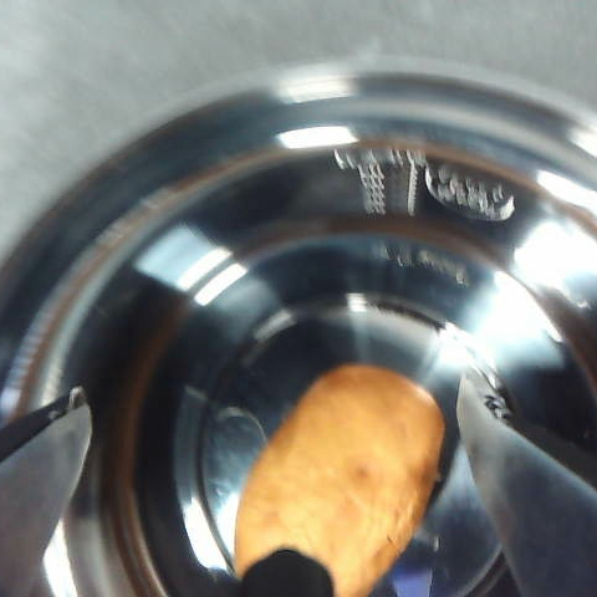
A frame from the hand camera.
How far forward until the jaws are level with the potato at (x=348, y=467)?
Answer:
approx. 2.4 cm
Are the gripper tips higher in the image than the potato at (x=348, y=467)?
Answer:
yes
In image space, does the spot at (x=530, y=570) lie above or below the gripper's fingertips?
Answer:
below
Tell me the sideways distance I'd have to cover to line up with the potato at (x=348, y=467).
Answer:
right 2.2 cm
